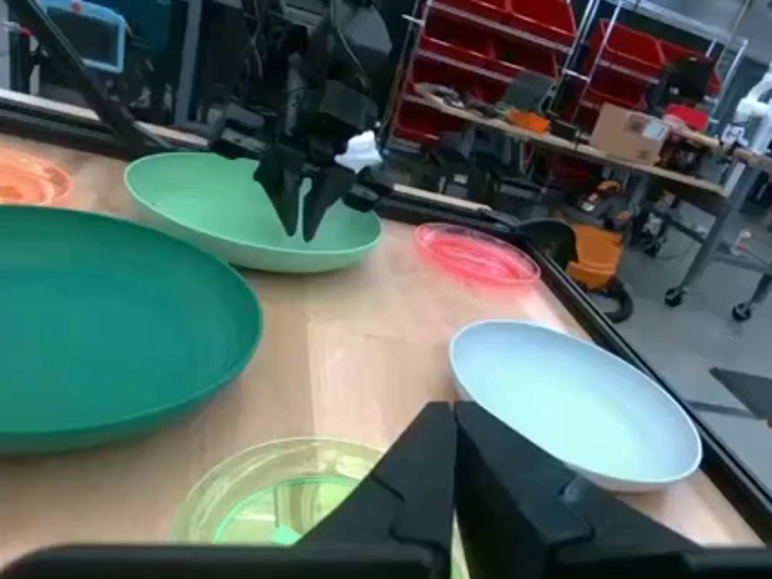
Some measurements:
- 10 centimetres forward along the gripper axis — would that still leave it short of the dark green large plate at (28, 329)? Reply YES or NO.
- YES
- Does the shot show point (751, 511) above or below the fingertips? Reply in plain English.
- In the shot, point (751, 511) is below the fingertips.
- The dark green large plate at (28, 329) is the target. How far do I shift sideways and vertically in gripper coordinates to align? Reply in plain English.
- The in-plane displacement from the gripper axis to the dark green large plate at (28, 329) amounts to 21.0 centimetres to the left and 5.9 centimetres down.
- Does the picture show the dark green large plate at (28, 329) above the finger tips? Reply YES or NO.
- YES.
